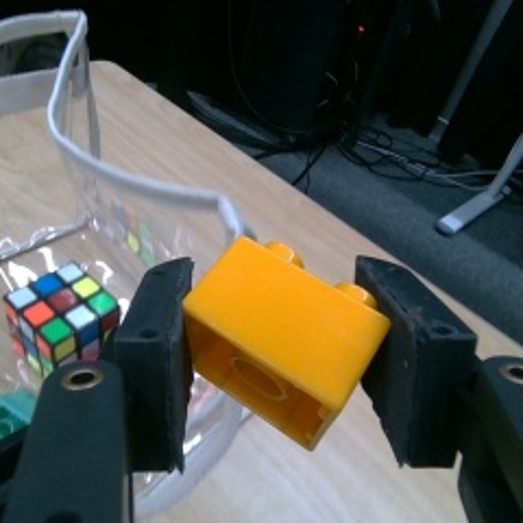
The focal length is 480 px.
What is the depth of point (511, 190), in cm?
193.6
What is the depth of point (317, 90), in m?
1.68
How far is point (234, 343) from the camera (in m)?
0.08
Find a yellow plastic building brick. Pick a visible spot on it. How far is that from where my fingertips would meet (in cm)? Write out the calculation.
Where the fingertips would meet: pixel (272, 289), depth ~ 11.2 cm
Yellow plastic building brick: pixel (288, 332), depth ~ 8.2 cm
Forward = object depth - fingertip depth = 8.2 - 11.2 = -3.0 cm
Right of the fingertips ~ 0.0 cm
Down from the fingertips ~ 0.6 cm
Total distance = sqrt(forward**2 + right**2 + down**2) = sqrt((-3.0)**2 + 0.0**2 + 0.6**2) = 3.1 cm
